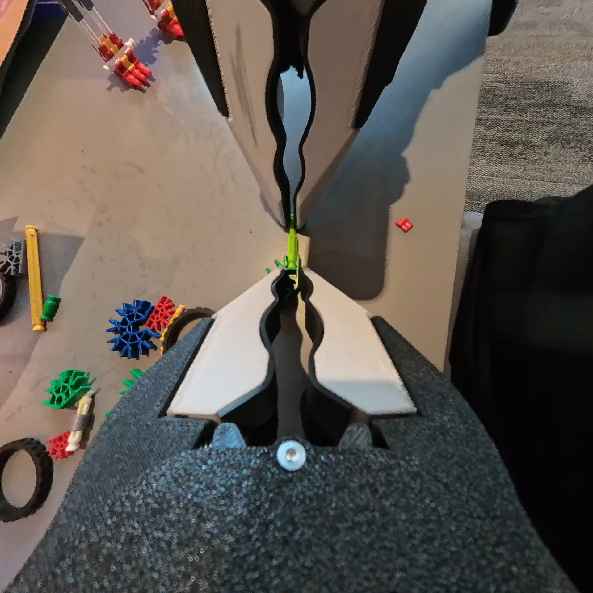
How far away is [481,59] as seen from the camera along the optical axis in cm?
16.7

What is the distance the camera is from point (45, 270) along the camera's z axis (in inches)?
7.50

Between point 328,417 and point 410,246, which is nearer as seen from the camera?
point 328,417

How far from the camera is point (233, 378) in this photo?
7.2cm

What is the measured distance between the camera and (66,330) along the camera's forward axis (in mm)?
177

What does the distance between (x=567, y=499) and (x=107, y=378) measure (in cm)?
27.9

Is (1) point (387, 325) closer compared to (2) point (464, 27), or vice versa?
(1) point (387, 325)

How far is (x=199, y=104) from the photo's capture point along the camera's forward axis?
199mm

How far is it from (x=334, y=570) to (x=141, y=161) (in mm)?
253

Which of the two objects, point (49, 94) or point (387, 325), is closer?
point (387, 325)

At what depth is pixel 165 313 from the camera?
0.536 ft

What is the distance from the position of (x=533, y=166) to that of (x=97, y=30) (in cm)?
120.7

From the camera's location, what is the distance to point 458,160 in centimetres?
15.6

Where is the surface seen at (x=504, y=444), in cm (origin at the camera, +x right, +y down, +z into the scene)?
(13.7, 9.7, 16.4)

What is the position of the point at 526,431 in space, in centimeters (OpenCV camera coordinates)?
(14.1, 8.3, 15.3)

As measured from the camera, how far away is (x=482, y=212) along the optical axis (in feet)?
2.810

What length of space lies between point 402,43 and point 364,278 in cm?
10.1

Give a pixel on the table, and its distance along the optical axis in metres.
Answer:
(134, 179), 0.195 metres
